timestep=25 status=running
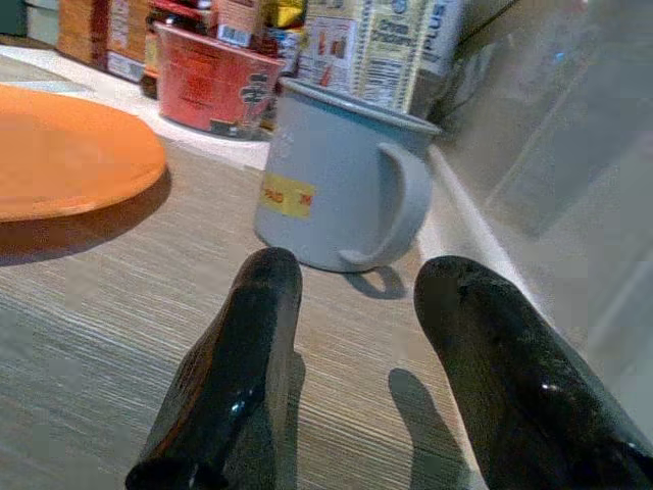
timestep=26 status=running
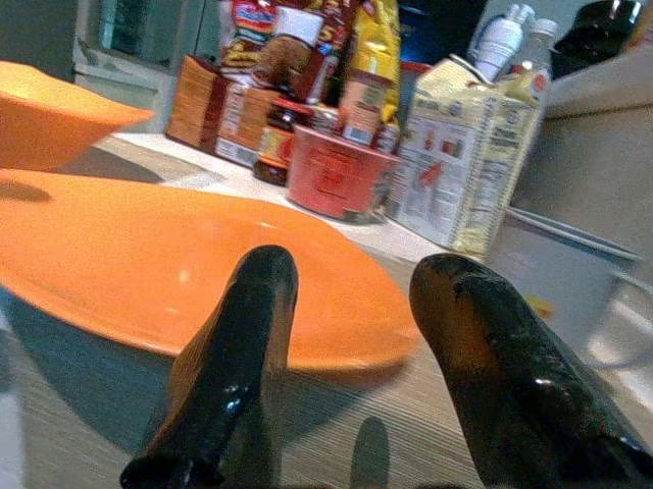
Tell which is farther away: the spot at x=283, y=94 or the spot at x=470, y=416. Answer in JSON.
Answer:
{"answer": "spot at x=283, y=94"}
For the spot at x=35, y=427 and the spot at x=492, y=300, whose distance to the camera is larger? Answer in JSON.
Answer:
{"answer": "spot at x=35, y=427"}
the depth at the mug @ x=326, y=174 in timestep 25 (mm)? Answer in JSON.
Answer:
{"answer_mm": 176}
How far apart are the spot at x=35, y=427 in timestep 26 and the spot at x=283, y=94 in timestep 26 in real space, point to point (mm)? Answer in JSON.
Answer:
{"answer_mm": 476}
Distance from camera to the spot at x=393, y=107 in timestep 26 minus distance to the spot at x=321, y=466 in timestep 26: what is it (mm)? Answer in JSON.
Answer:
{"answer_mm": 384}
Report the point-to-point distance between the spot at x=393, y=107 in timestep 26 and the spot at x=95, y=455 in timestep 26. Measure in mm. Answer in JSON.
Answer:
{"answer_mm": 496}
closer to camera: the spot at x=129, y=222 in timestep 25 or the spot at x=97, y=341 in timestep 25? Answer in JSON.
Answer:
{"answer": "spot at x=97, y=341 in timestep 25"}
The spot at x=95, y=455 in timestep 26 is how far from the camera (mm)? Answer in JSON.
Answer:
{"answer_mm": 204}
